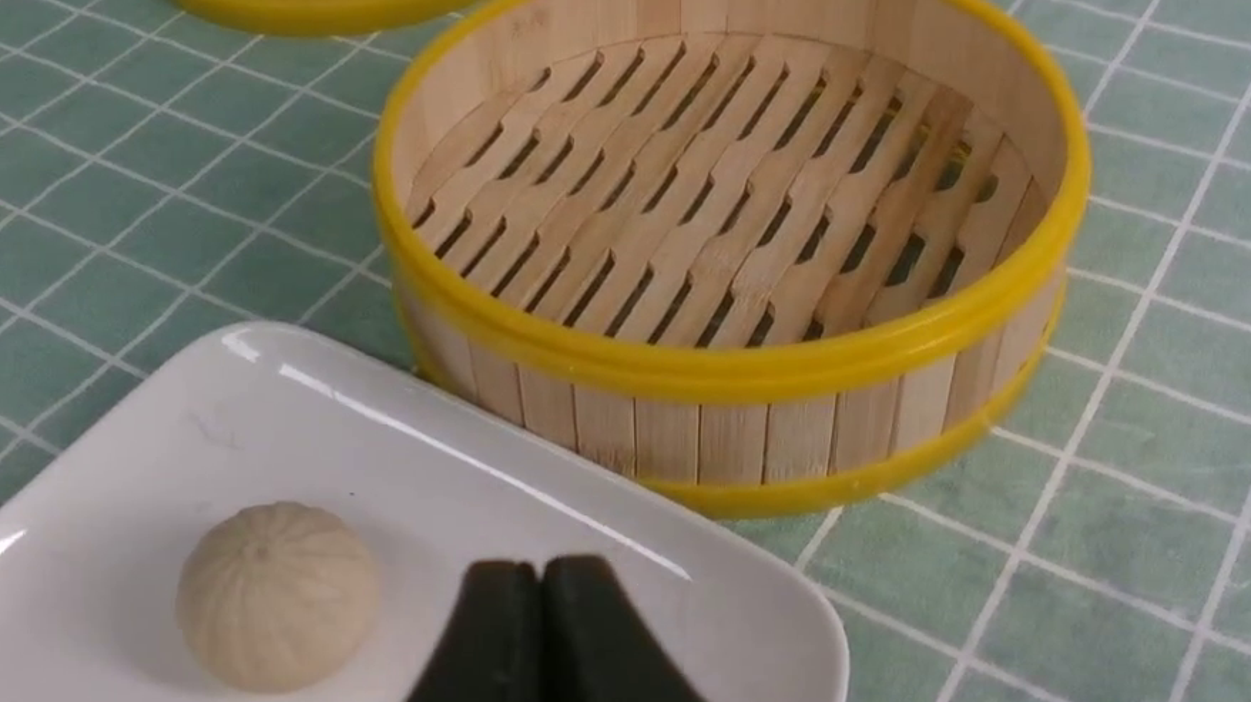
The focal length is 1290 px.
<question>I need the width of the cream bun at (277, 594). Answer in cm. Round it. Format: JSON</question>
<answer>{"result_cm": 5}</answer>
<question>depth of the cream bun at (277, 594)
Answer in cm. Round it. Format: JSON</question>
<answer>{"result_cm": 33}</answer>
